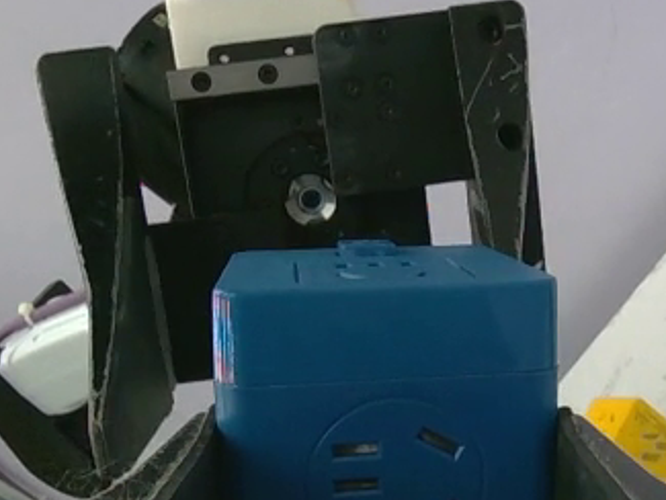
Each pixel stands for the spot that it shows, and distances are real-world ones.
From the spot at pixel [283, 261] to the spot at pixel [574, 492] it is 7.0 centimeters.
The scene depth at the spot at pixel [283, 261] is 15.6 centimeters.
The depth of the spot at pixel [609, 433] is 60.0 centimeters.
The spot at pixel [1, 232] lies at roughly 82.5 centimeters from the camera.
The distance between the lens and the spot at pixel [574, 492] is 11.3 centimeters.
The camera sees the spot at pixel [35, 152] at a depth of 81.9 centimeters.
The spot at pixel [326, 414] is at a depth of 13.1 centimeters.
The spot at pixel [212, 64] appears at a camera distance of 25.5 centimeters.
